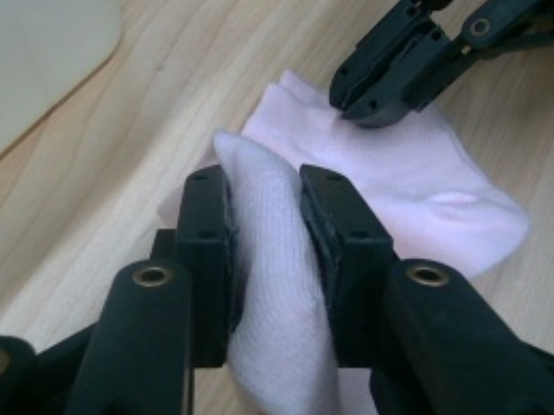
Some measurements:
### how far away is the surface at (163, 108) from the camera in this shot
Its depth is about 7.2 in.

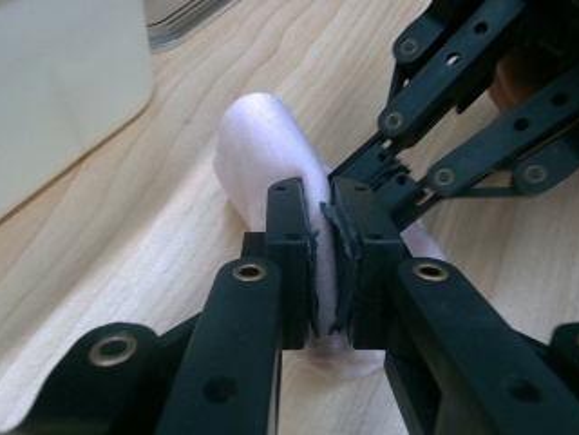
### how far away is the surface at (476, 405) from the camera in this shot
Its depth is about 1.8 in.

